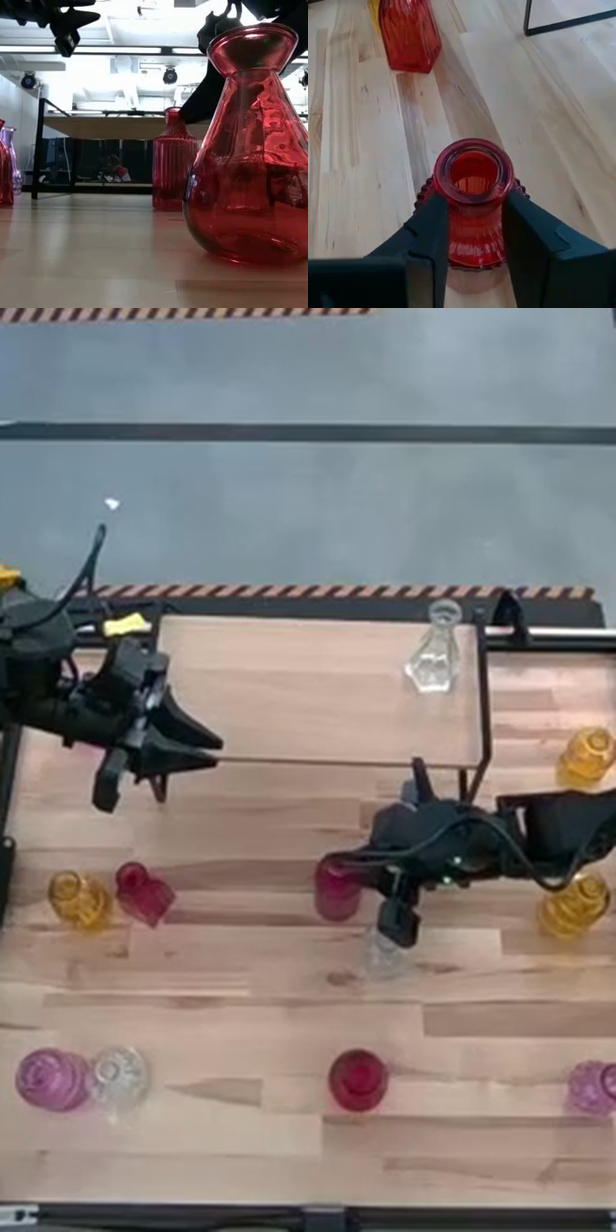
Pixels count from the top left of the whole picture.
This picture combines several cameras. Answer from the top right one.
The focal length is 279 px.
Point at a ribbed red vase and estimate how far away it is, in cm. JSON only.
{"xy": [471, 205], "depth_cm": 9.9}
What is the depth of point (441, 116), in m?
0.287
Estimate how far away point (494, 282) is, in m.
0.199
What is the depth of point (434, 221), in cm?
7.7
